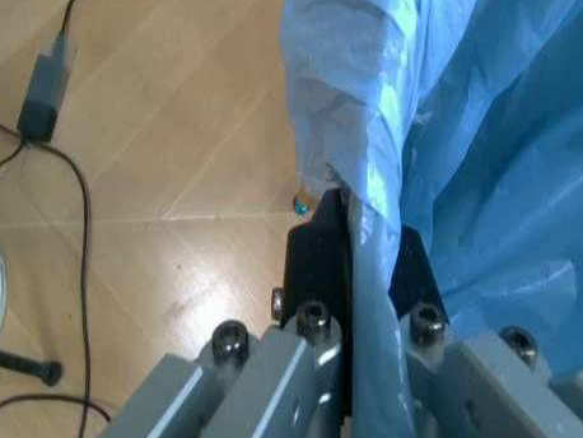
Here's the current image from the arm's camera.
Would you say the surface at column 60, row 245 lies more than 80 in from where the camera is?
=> no
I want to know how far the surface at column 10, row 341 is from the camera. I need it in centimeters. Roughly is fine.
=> Around 78 cm.
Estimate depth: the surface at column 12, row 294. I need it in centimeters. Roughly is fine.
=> It's roughly 79 cm from the lens.
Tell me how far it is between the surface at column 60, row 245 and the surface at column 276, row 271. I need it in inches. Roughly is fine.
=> That's roughly 17 in.
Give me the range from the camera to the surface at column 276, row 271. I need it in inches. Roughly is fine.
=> Approximately 33 in.
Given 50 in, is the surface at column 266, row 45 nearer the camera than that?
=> yes
